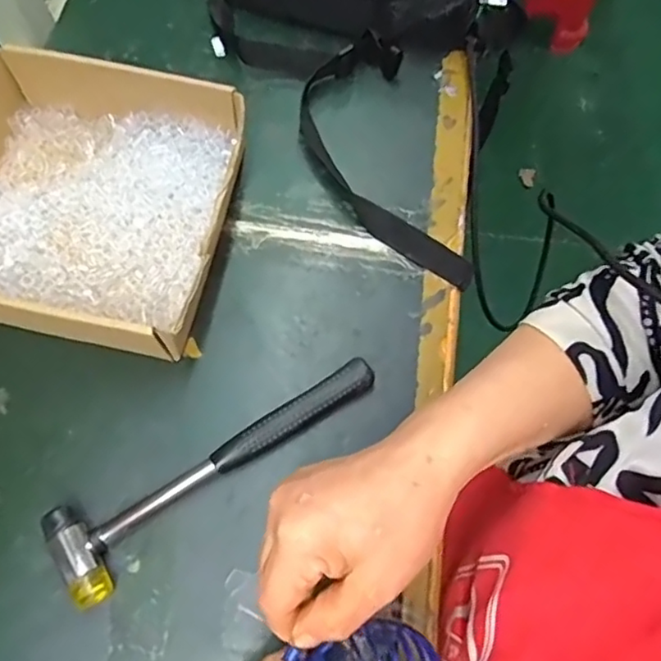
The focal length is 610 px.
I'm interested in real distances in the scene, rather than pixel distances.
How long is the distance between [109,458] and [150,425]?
0.035m

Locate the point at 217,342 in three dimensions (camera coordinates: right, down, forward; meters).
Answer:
(-0.085, 0.009, 0.453)

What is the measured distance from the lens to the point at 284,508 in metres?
0.308

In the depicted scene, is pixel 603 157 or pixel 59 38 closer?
pixel 59 38

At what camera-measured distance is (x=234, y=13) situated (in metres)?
0.557

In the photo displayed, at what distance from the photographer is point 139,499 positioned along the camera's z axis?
0.412m

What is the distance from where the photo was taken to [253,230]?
0.484 metres

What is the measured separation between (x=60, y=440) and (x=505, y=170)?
1.122 meters

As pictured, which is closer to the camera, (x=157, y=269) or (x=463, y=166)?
(x=157, y=269)

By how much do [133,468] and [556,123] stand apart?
1213 millimetres

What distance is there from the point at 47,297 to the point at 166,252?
9.3cm

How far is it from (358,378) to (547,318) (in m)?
0.133

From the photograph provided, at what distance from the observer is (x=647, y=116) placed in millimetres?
1320

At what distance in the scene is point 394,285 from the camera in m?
0.476

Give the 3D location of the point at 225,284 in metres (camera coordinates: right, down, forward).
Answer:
(-0.082, -0.036, 0.467)

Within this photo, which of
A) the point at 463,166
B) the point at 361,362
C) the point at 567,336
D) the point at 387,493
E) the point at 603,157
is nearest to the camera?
the point at 387,493

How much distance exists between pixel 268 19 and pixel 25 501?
1.495ft

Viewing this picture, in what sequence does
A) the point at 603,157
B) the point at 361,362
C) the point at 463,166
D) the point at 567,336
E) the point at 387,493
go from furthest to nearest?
the point at 603,157
the point at 463,166
the point at 361,362
the point at 567,336
the point at 387,493

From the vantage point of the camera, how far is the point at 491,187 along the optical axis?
50.51 inches

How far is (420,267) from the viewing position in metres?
0.479

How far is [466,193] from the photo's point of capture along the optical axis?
503 mm

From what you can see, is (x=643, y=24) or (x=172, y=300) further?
(x=643, y=24)

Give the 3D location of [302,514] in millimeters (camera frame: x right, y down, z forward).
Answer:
(-14, 89, 299)
